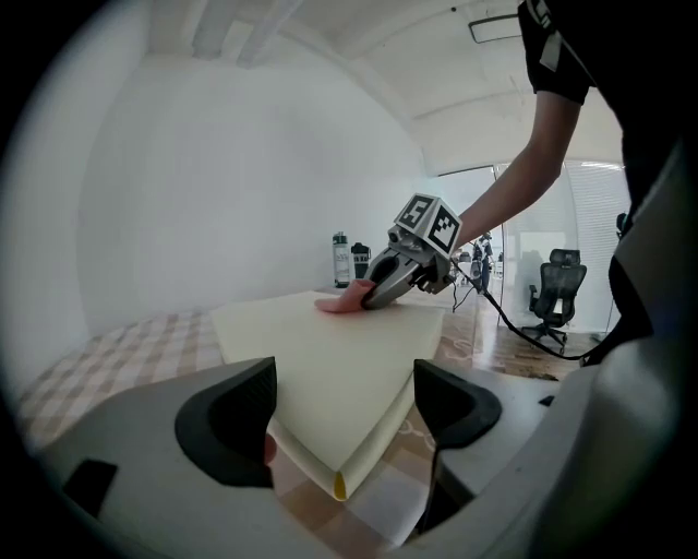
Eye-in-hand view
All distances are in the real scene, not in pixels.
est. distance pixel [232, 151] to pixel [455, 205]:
352cm.
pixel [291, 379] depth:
9cm.
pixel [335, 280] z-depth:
81cm.
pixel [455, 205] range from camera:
274cm.
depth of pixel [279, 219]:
63cm.
